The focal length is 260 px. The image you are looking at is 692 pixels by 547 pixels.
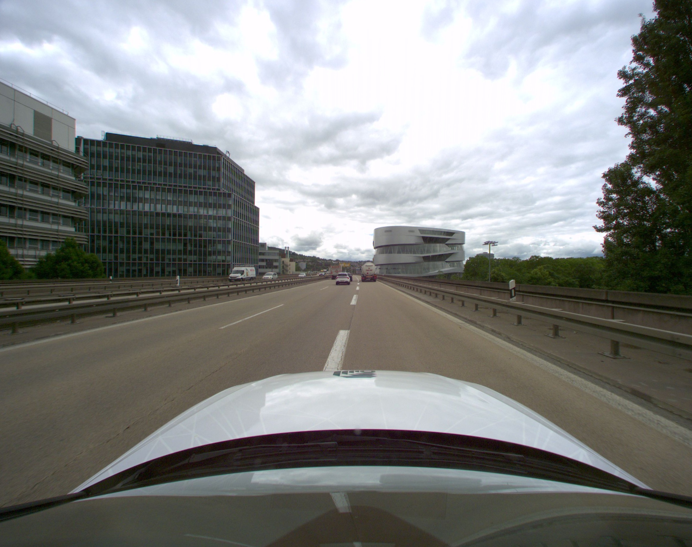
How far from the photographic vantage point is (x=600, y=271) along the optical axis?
14.1 meters

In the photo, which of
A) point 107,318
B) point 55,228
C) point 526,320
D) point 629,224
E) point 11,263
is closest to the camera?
point 526,320

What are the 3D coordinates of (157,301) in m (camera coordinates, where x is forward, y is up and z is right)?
(10.90, -1.23, -8.13)

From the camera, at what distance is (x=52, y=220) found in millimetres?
40692

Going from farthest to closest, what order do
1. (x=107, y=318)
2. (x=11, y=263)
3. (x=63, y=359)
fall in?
(x=11, y=263), (x=107, y=318), (x=63, y=359)

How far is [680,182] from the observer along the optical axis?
38.1 ft

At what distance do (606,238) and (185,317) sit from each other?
21.9 metres

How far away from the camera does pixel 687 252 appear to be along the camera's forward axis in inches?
449

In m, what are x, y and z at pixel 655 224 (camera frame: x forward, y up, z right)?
(12.64, 2.29, 14.89)

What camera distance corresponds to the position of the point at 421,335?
20.7 ft

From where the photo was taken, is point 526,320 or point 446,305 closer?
point 526,320

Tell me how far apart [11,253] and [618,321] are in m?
39.4

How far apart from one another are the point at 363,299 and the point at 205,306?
838cm

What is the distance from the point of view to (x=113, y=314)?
9.40 meters

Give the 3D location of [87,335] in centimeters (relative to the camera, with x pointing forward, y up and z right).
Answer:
(688, -166, -699)

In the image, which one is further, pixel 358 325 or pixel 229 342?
pixel 358 325

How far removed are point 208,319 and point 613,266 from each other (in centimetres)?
1952

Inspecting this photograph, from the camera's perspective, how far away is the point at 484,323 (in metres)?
7.25

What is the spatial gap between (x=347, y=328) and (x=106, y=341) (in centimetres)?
591

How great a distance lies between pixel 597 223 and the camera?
47.8 ft

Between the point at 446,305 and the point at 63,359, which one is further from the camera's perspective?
the point at 446,305

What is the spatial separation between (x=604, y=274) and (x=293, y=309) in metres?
16.0

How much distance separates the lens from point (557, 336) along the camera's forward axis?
5.65 m
